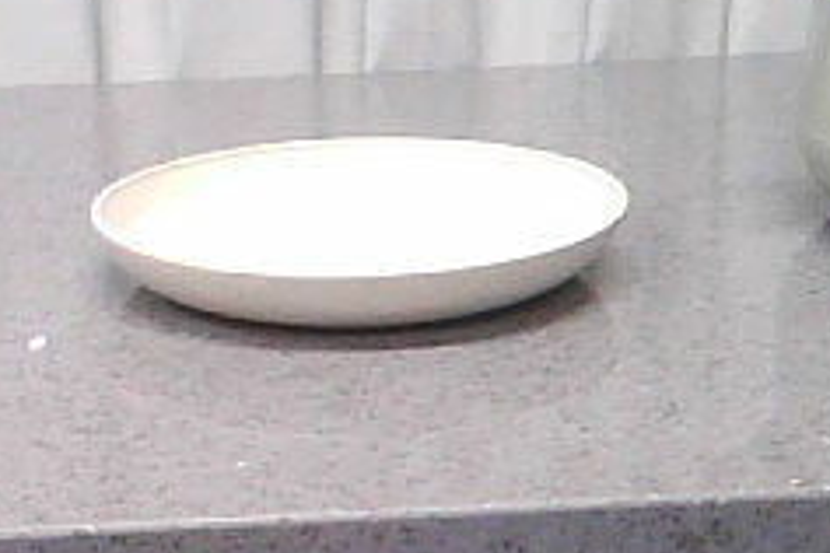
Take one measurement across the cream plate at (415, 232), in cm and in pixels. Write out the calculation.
Real size ≈ 18.5 cm
Endpoints: (99, 232), (607, 232)
Apparent size = 607 - 99 = 508 px
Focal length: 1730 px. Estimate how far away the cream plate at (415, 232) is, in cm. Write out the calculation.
Distance from the camera = focal length × real size / apparent size = 1730 × 18.5 / 508 = 63.0 cm
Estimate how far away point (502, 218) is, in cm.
67.4
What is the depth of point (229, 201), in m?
0.70
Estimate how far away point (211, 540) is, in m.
0.45
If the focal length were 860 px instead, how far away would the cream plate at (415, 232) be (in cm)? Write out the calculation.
Distance from the camera = focal length × real size / apparent size = 860 × 18.5 / 508 = 31.3 cm
